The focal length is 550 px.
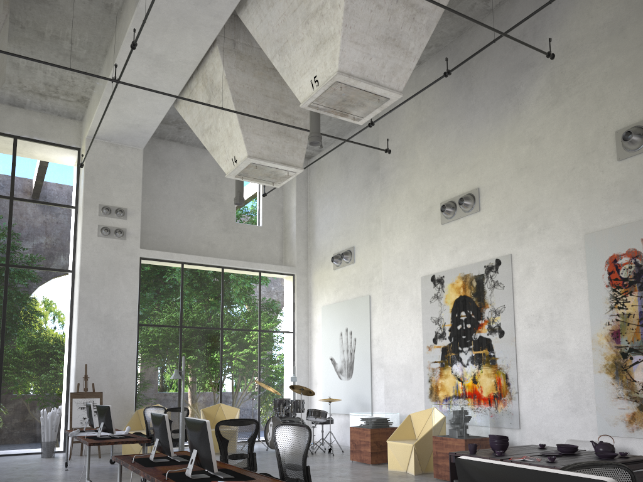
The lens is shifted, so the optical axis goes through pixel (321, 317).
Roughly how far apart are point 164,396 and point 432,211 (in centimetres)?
2601

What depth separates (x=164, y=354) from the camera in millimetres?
28714

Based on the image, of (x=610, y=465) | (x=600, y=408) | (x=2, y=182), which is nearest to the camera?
(x=610, y=465)

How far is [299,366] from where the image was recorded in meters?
16.2

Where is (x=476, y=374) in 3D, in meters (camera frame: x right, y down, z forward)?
(2.86, 1.06, 10.18)

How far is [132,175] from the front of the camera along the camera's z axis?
564 inches

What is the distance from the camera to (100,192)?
13851 mm

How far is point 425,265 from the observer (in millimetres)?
11581

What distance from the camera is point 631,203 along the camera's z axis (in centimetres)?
789

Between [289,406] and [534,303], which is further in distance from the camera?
[289,406]

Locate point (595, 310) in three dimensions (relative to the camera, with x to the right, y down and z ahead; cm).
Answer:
(410, -11, 824)

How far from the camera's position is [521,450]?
6.61m

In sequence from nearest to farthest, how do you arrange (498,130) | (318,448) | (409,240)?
(498,130)
(409,240)
(318,448)

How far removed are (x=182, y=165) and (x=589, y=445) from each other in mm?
12891

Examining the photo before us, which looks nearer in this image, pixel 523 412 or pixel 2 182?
pixel 523 412

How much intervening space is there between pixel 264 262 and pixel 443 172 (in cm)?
716

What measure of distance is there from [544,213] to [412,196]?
3542 mm

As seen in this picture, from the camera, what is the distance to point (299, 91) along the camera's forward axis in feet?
28.3

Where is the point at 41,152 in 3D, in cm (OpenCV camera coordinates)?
(-1399, -826, 2752)

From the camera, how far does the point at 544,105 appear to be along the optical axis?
30.4 feet

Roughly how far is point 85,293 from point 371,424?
16180 mm

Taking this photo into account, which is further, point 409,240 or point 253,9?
point 409,240

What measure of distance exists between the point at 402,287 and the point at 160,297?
23.3 metres
